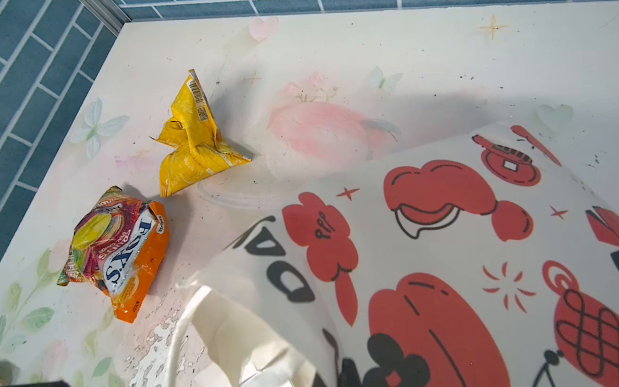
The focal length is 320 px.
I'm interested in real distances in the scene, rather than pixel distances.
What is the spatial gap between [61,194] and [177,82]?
9.50 inches

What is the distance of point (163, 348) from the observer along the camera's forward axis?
37.6 centimetres

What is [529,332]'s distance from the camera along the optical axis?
11.9 cm

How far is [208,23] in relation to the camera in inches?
22.13

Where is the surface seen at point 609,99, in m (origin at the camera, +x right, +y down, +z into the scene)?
(0.313, -0.092, 0.308)

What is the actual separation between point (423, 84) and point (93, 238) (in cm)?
43.5

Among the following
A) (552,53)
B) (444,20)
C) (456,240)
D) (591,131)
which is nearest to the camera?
(456,240)

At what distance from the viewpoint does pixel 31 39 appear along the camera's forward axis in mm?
564

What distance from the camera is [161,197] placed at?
452 mm

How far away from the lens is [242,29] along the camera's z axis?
527 mm

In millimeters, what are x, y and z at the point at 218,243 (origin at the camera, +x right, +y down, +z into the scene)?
(-110, 58, 399)

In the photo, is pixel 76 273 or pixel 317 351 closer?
pixel 317 351

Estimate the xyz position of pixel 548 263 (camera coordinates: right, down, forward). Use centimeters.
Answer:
(11.2, 3.1, 14.1)

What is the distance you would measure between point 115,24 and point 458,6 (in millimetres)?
636

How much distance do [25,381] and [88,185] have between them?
9.74 inches

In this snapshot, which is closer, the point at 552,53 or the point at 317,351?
the point at 317,351

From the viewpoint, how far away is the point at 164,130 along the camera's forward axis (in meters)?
0.410

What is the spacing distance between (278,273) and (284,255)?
0.41 inches

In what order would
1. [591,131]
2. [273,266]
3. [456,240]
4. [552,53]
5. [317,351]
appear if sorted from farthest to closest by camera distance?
[552,53] → [591,131] → [456,240] → [273,266] → [317,351]

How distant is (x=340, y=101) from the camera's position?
0.414 m

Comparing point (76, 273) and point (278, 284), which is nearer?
point (278, 284)

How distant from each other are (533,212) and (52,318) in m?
0.558

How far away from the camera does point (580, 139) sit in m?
0.304
